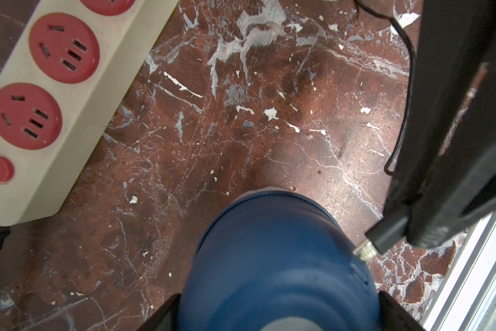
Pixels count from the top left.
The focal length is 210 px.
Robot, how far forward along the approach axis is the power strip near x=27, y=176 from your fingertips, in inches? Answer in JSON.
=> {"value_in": 2.2}
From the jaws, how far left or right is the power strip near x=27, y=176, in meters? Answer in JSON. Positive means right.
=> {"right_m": -0.155}
